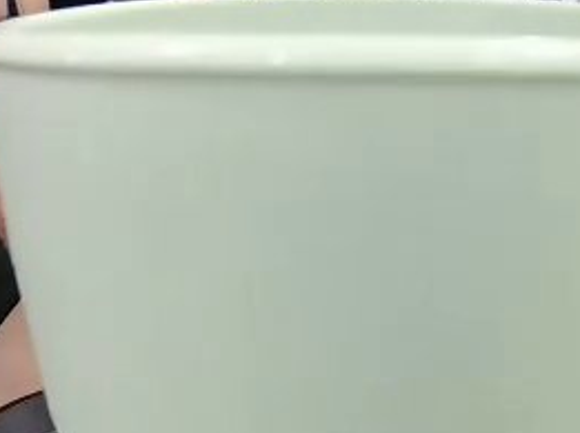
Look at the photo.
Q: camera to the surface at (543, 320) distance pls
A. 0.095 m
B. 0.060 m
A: B. 0.060 m
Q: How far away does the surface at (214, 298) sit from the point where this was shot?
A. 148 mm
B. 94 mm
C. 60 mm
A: C. 60 mm
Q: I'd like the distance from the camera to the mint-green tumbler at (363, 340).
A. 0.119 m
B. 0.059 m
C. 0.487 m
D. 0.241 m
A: B. 0.059 m
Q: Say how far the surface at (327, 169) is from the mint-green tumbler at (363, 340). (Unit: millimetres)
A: 14 mm
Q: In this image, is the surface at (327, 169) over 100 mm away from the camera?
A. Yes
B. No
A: B. No
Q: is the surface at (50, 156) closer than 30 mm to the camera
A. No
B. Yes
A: A. No
